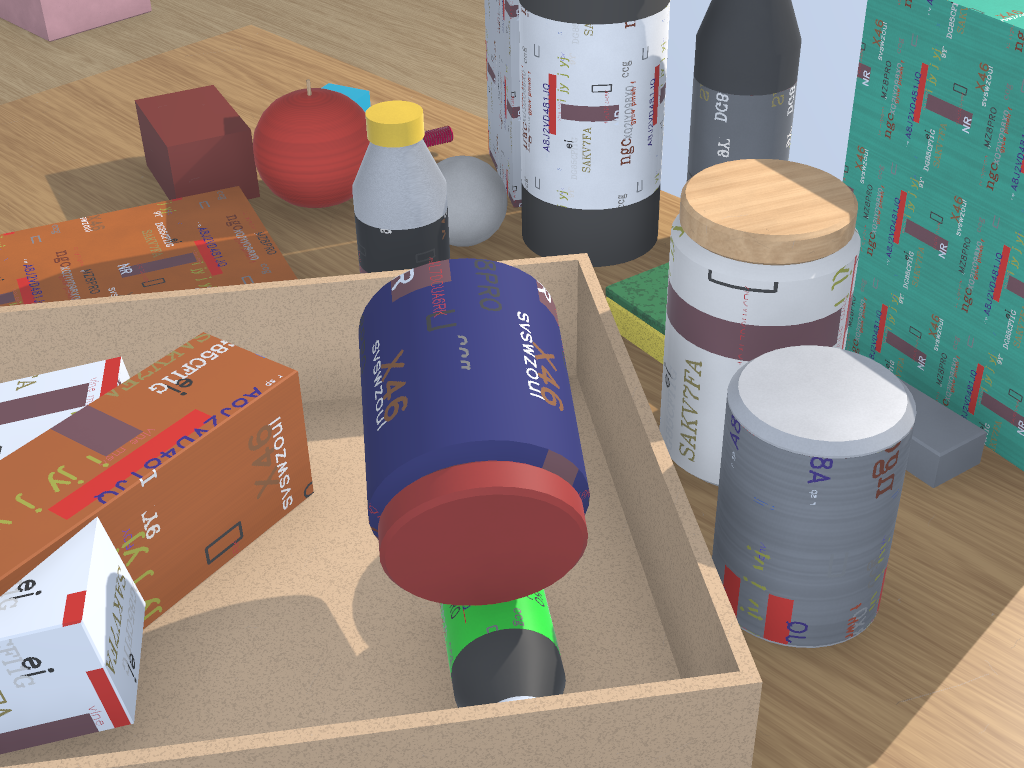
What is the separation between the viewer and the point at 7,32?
348.8cm

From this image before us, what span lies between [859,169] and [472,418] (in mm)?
314

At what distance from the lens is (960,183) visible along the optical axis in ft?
2.11

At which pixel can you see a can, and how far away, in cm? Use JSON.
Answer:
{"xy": [810, 492], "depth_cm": 52.0}

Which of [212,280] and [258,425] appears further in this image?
[212,280]

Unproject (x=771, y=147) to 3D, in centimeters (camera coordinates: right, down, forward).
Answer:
(15.1, -13.8, 78.8)

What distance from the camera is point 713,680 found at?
1.508 ft

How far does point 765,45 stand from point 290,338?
309 mm

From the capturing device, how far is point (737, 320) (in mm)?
599

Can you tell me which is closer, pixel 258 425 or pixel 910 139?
pixel 258 425

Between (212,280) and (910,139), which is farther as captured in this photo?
(212,280)

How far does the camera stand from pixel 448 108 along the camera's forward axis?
104.2 cm

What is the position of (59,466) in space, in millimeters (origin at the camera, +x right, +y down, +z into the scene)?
(-188, 34, 560)

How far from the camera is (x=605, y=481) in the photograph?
0.66 meters

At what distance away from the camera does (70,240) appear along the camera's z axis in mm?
841

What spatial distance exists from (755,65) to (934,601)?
32.1 cm

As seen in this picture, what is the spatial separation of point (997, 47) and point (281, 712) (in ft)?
1.38

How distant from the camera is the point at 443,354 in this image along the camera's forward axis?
509 mm
